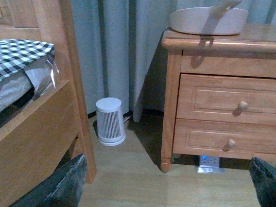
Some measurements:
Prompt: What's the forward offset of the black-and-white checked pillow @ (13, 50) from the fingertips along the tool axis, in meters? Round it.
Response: About 0.33 meters.

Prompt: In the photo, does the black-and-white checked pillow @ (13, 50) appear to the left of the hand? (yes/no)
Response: Yes.

